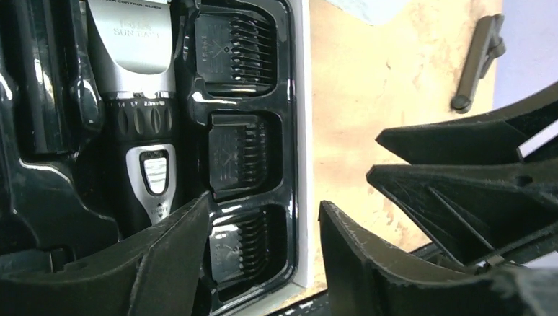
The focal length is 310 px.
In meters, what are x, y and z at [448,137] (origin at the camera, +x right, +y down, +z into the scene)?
(0.119, -0.014, 0.216)

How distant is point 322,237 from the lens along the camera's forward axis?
0.14 metres

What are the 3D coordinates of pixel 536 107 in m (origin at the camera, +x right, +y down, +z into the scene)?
(0.159, -0.031, 0.188)

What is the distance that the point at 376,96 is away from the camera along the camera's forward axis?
1.189 feet

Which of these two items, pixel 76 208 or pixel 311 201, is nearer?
pixel 76 208

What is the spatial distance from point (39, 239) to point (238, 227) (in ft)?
0.32

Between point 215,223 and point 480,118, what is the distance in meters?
0.19

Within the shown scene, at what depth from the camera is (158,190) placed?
155mm

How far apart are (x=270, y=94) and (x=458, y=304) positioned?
164 mm

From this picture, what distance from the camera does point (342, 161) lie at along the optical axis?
33.3 centimetres

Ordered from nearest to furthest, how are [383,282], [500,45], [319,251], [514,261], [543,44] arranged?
1. [383,282]
2. [514,261]
3. [319,251]
4. [500,45]
5. [543,44]

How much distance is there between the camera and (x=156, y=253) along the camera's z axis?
8.3 cm

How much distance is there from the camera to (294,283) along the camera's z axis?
220 mm

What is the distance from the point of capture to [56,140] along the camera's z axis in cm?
12.6

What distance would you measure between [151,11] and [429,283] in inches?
6.56

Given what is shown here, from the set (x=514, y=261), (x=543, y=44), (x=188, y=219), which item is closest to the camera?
(x=188, y=219)

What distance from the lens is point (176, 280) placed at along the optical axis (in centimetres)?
9.9

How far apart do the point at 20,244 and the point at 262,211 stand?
121 millimetres

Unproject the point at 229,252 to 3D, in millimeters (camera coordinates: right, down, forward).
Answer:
(-31, 58, 192)

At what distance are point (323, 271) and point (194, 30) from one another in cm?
26.9

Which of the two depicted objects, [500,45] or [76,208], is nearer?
[76,208]

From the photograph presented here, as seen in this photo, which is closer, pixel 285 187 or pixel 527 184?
pixel 527 184

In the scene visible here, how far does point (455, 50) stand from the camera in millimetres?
500
